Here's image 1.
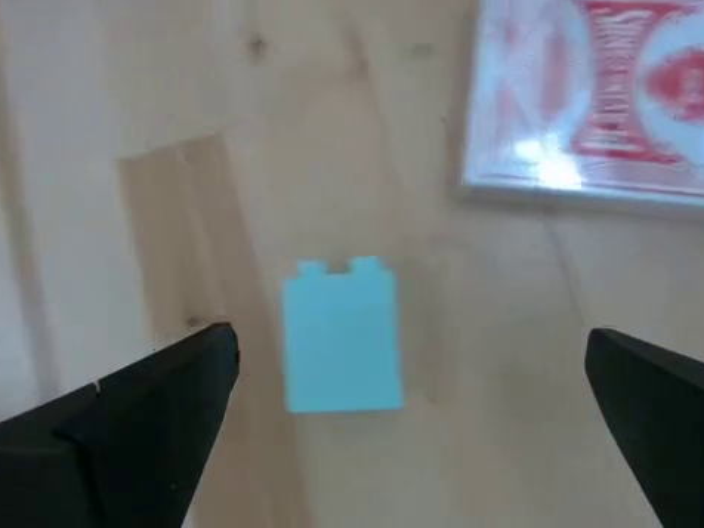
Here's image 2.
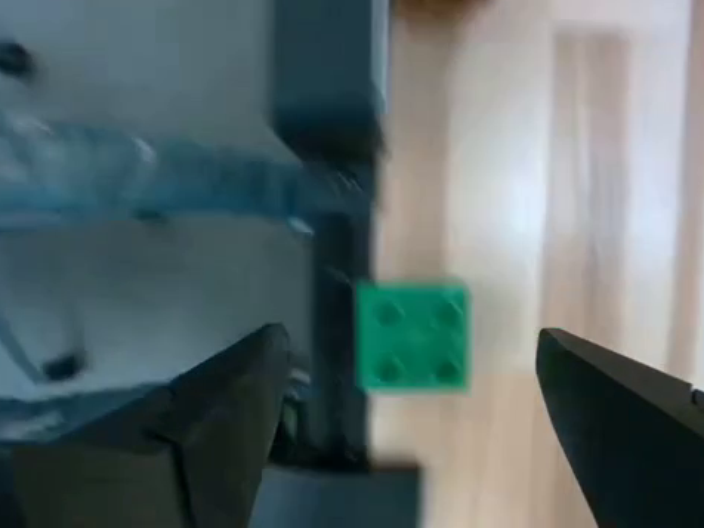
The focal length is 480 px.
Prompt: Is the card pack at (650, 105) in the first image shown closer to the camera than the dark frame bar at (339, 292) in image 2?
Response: Yes

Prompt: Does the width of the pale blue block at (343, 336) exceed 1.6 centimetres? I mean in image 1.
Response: Yes

